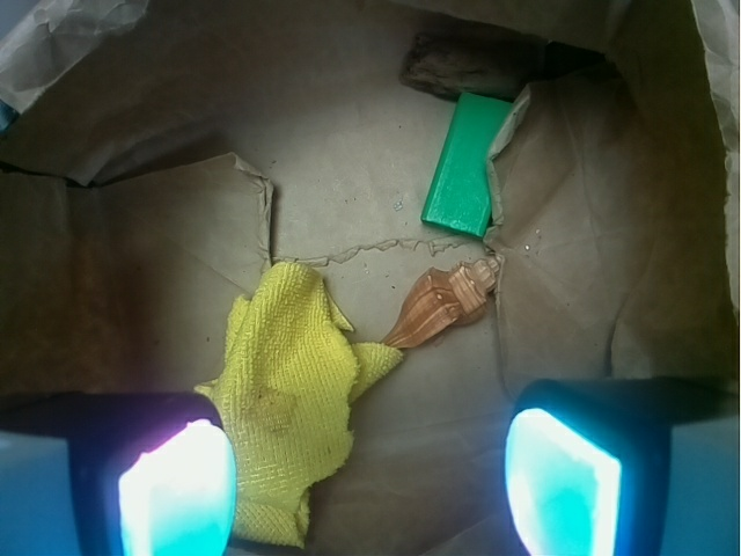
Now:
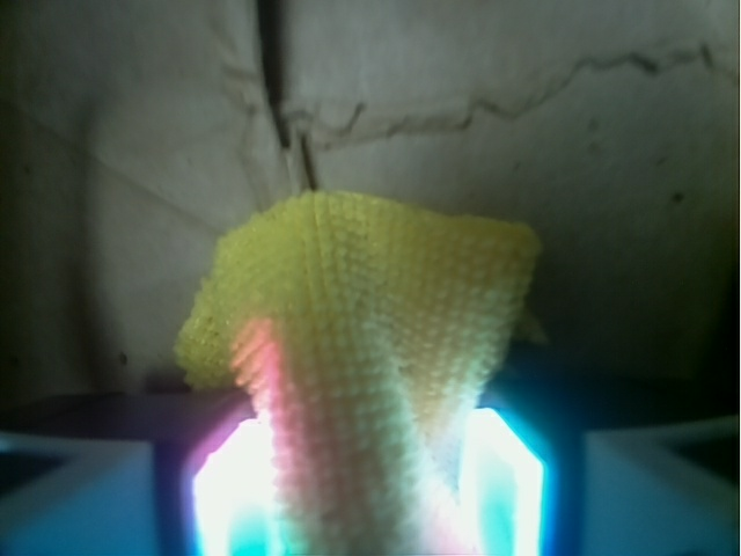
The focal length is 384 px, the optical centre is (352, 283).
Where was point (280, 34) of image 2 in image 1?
[275, 237]
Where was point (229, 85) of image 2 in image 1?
[259, 251]
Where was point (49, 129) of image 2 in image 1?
[195, 257]
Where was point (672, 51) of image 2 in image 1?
[387, 244]
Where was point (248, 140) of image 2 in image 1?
[263, 267]
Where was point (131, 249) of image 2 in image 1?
[219, 298]
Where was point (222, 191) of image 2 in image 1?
[253, 281]
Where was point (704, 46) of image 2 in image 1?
[399, 242]
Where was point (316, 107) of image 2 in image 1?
[284, 258]
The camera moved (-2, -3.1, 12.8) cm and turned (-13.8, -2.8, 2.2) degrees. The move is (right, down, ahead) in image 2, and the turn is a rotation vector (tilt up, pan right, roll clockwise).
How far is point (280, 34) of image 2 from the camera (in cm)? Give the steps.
Same point in image 1: (275, 237)
Lens distortion: too large to triangulate
Depth ≈ 5.3 cm
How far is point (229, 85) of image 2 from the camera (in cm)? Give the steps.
Same point in image 1: (259, 251)
Lens distortion: small
Corrected for the turn = (259, 251) rotated by (13.8, 2.8, -2.2) degrees = (272, 158)
Disparity in y = 158 − 85 = 73 px
Pixels from centre = 158 − 283 = -125 px
Depth = (focal length × move down − pixels from centre × move ahead) ÷ disparity = (384 × (-3.1) − (-125) × 12.8) ÷ 73 = (-1190.4 − (-1600)) ÷ 73 = 409.6 ÷ 73 = 5.6 cm
